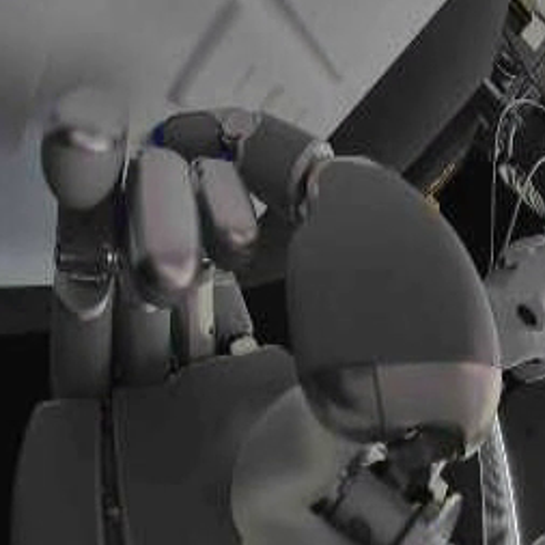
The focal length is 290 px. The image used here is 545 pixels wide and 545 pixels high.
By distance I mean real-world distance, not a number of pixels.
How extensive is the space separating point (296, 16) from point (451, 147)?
4.533 feet

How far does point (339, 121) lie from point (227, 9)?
0.162m

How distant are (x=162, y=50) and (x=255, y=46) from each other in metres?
0.048

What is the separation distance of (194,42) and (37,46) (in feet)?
0.229

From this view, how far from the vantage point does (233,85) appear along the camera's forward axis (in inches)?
5.39

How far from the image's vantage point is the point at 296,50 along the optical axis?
0.145 metres

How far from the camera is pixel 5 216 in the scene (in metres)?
0.119

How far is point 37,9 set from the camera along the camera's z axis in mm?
59

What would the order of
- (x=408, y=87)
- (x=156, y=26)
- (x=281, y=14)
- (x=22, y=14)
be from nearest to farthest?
1. (x=22, y=14)
2. (x=156, y=26)
3. (x=281, y=14)
4. (x=408, y=87)

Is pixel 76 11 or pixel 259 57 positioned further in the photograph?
pixel 259 57

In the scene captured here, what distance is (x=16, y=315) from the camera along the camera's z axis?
20.5 centimetres

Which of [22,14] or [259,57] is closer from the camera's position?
[22,14]

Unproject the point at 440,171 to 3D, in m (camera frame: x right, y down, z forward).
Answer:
(0.862, -0.371, 1.289)

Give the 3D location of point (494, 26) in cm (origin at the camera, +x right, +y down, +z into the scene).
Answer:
(34.5, -26.9, 29.0)

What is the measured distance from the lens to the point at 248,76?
0.454 ft

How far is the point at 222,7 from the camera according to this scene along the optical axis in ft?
0.337

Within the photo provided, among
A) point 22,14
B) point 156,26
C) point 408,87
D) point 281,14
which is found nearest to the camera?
point 22,14

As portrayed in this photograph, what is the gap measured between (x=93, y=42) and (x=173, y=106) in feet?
0.177

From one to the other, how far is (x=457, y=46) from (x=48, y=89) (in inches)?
16.18

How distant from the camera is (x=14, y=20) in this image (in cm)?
5.6

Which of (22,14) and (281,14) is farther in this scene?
(281,14)

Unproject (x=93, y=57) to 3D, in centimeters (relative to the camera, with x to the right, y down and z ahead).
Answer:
(-7.3, -6.6, 8.8)

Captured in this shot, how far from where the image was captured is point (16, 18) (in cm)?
5.6
